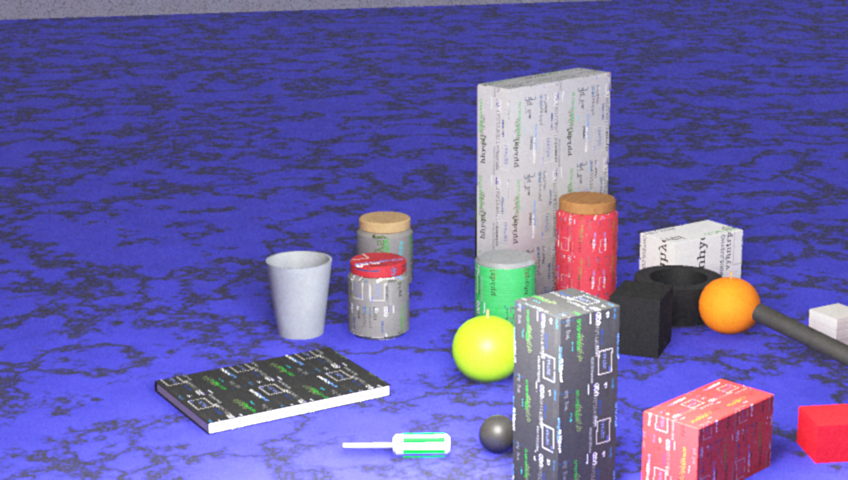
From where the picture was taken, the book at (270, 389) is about 5.7 feet away.
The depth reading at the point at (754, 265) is 7.4 feet.
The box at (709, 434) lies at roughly 4.8 feet from the camera.
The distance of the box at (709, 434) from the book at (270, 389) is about 1.7 feet.
